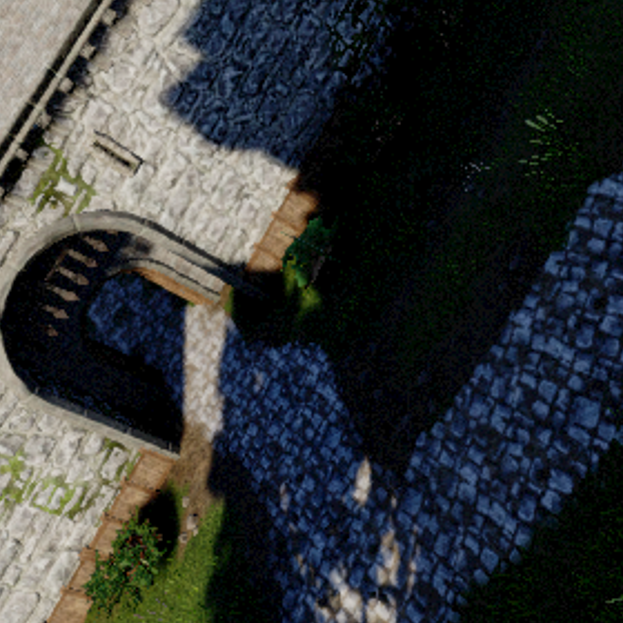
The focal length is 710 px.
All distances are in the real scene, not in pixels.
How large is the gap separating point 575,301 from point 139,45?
39.2ft

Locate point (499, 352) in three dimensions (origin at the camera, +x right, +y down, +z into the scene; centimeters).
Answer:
(333, 62, 1317)

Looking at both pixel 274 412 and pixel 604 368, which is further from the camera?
pixel 274 412

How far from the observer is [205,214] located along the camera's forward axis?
1923 cm

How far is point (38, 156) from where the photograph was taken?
54.5 feet

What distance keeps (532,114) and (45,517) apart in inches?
611

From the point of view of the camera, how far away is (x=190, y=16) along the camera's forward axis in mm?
17454

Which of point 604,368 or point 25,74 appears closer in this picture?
point 604,368

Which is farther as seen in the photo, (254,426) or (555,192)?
(254,426)

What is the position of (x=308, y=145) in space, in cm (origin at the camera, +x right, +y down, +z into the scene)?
(-9, -489, 2027)

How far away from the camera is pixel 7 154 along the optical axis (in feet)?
52.1

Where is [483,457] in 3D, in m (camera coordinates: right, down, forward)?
(2.91, 2.34, 12.92)

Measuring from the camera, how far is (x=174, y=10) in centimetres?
1720

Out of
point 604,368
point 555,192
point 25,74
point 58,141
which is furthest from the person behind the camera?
point 58,141

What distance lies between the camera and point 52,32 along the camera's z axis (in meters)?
15.5

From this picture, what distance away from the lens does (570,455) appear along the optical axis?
11.6 meters

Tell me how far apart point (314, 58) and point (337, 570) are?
1298cm

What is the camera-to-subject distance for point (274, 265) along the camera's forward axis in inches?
812

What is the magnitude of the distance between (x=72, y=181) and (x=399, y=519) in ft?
35.0

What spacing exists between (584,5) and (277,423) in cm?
1198

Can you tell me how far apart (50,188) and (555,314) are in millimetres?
11846

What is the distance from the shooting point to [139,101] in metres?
17.4

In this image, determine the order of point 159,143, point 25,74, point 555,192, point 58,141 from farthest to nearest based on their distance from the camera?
point 159,143 > point 58,141 > point 25,74 > point 555,192
